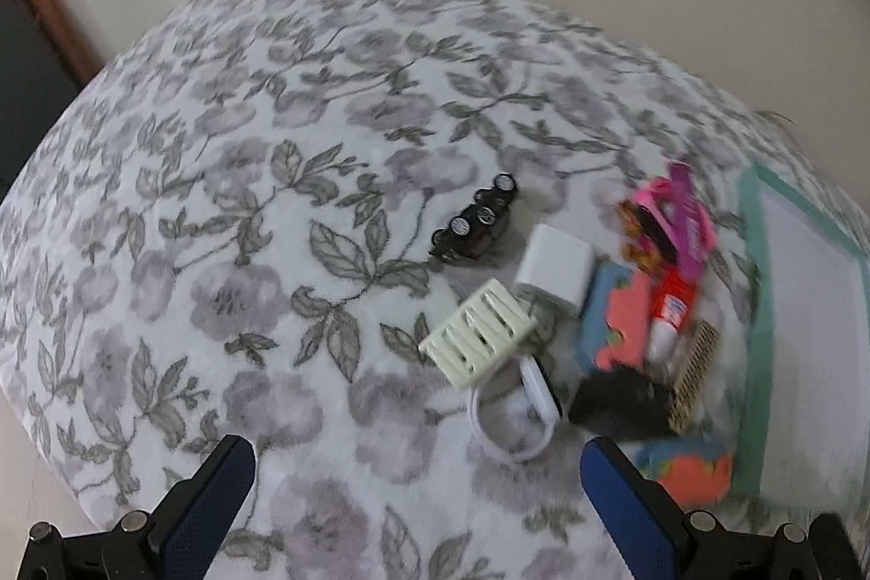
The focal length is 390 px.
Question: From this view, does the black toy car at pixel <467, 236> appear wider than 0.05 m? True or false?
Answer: False

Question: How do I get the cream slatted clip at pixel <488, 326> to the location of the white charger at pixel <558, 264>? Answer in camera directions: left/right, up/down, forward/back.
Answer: Right: 0.048 m; up: 0.036 m; forward: 0.029 m

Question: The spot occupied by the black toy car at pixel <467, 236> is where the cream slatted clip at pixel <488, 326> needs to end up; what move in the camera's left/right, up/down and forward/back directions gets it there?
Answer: Left: 0.005 m; up: 0.051 m; forward: 0.032 m

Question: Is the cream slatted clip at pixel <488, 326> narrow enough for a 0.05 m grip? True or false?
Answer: True

